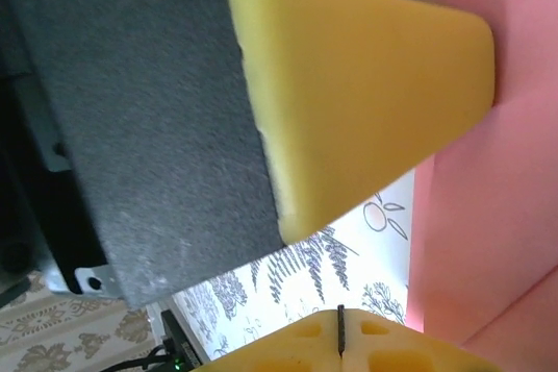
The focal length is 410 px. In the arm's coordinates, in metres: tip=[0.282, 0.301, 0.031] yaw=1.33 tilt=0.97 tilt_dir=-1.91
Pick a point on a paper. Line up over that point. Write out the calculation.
Paper: pixel (552, 164)
Spot straight below the gripper: (404, 296)
Gap right in the image ≈ 0.031 m
Gap up in the image ≈ 0.044 m
Image right, in the arm's axes = (cos(yaw), sin(yaw)) = (cos(1.33), sin(1.33)) = (0.238, 0.971)
Image up, in the arm's axes = (-sin(yaw), cos(yaw)) = (-0.971, 0.238)
Move = gap right × image right + gap up × image up = 0.031 × (0.238, 0.971) + 0.044 × (-0.971, 0.238) = (-0.035, 0.041) m
Goal = tip + move = (0.282, 0.301) + (-0.035, 0.041) = (0.247, 0.342) m
Length of the move = √((-0.035)² + 0.041²) = 0.054 m
Lined up before moving (within 0.02 m)? 0.054 ≥ 0.02, so no
